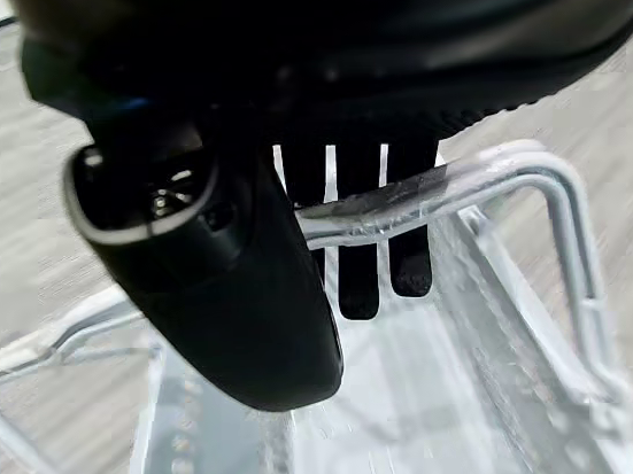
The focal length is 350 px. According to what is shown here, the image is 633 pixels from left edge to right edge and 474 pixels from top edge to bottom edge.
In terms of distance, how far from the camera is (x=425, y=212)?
97mm

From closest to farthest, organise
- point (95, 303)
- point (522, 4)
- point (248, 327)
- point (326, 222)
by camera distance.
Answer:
1. point (522, 4)
2. point (248, 327)
3. point (326, 222)
4. point (95, 303)

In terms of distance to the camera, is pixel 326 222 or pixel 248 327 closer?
pixel 248 327

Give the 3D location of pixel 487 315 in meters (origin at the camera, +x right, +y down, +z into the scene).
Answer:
(0.115, 0.053, 0.228)

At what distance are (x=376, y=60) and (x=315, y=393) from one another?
7.4 centimetres

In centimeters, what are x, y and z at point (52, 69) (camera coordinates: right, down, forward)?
(-3.7, -2.4, 5.2)

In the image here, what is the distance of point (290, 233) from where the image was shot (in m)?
0.07

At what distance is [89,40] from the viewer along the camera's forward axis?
0.05m

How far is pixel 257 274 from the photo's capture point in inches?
2.39

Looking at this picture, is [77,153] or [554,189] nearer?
[77,153]

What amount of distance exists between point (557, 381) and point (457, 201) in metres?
0.13

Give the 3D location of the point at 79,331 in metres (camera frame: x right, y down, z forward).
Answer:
(-0.102, 0.041, 0.153)

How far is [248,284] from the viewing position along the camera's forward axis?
60mm

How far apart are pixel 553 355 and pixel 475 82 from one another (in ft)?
0.50

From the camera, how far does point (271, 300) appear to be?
0.07 meters

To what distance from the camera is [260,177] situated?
2.43 inches

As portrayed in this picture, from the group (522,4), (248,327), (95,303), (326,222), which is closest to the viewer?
(522,4)

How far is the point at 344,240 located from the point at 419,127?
1.48 inches

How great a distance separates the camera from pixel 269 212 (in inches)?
2.44

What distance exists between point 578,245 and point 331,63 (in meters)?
0.12

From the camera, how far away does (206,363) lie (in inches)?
2.85

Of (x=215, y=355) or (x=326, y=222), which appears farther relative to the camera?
(x=326, y=222)

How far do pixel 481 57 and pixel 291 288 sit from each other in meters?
0.05
